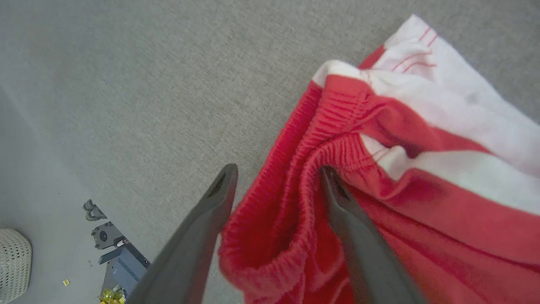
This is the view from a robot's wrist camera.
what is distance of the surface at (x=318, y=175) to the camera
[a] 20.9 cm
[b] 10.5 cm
b

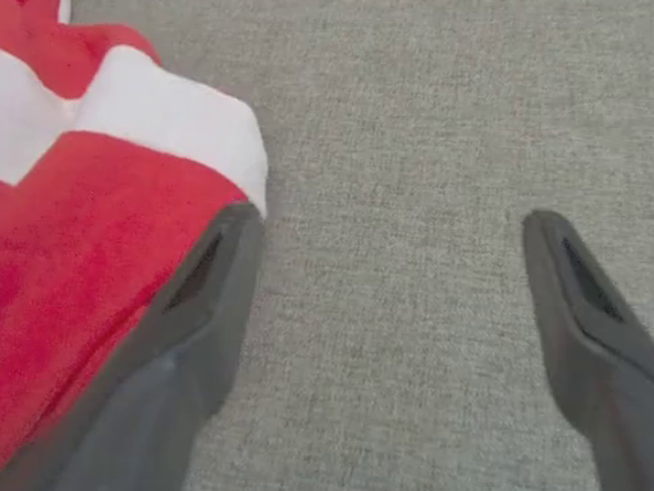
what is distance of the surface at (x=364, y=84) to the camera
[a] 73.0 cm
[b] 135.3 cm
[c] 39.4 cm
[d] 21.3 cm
d

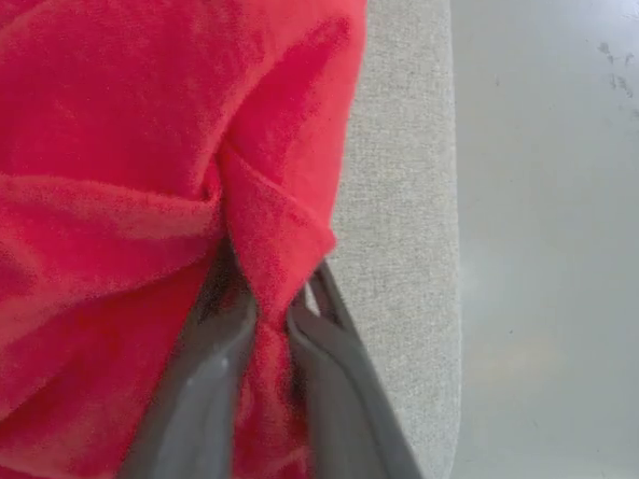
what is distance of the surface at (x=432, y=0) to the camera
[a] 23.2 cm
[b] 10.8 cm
a

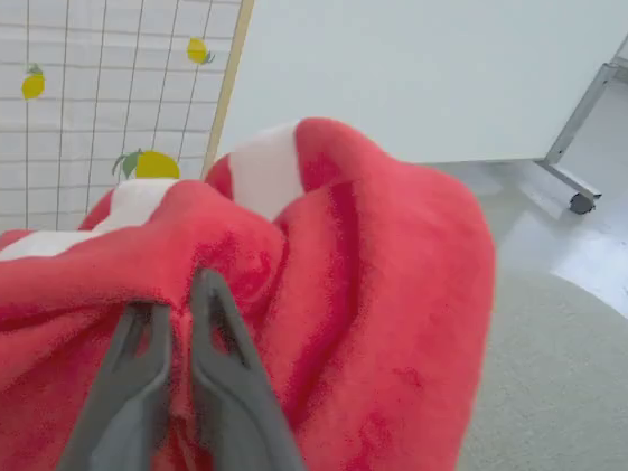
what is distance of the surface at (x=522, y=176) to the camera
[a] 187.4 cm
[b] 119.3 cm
a

